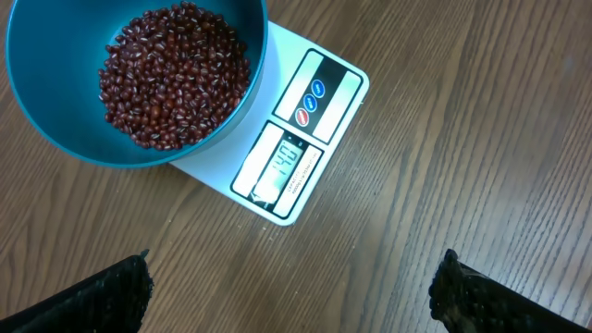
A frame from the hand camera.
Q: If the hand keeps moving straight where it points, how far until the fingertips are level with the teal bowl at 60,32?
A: The axial distance from the jaws to the teal bowl at 60,32 is 16.3 cm.
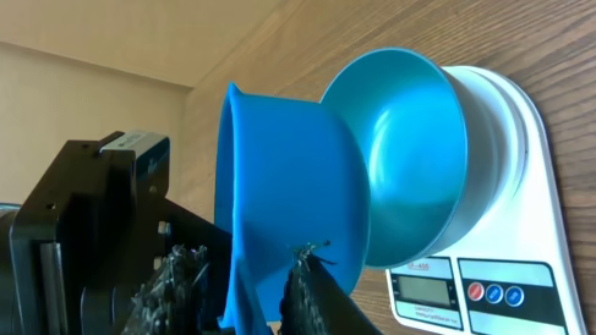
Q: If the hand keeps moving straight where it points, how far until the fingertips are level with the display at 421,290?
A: The axial distance from the jaws to the display at 421,290 is 17.9 cm.
